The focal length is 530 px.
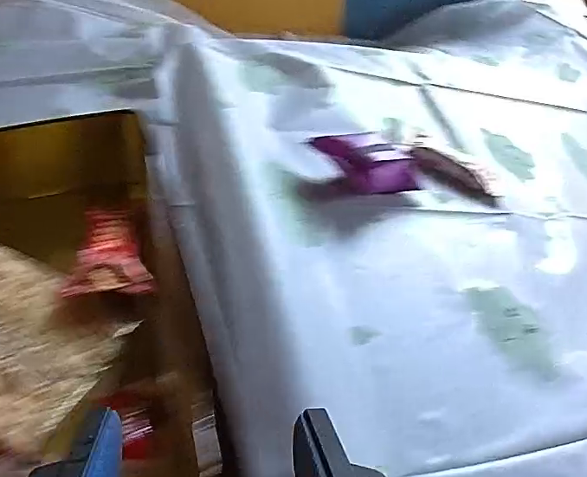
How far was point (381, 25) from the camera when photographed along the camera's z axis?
98.7 cm

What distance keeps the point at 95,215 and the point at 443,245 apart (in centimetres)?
20.0

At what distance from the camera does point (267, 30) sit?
0.956 meters

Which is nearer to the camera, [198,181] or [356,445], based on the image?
[356,445]

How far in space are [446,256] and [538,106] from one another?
0.287 m

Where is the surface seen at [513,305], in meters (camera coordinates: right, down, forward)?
(0.130, 0.036, 0.291)

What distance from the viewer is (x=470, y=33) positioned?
36.30 inches

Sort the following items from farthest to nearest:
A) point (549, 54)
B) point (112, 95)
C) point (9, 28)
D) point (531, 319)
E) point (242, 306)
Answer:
point (549, 54) → point (9, 28) → point (112, 95) → point (531, 319) → point (242, 306)

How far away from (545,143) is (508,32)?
1.866 ft

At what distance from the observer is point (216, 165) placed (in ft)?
1.016

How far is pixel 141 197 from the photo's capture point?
0.962 feet

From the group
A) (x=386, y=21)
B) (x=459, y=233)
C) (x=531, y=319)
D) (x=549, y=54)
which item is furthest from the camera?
(x=386, y=21)

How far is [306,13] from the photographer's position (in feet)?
3.121

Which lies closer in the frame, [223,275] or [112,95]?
[223,275]

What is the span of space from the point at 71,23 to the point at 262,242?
37.1 centimetres

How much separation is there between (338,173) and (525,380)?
6.77 inches

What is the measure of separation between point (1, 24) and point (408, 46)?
72.8cm

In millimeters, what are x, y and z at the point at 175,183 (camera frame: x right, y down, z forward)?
(-70, -34, 313)

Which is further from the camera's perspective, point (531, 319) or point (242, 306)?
point (531, 319)

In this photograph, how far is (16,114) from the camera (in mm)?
346

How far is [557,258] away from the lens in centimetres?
33.1

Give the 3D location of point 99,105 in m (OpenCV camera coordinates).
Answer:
(-0.138, -0.099, 0.359)

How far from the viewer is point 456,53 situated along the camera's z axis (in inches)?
34.38
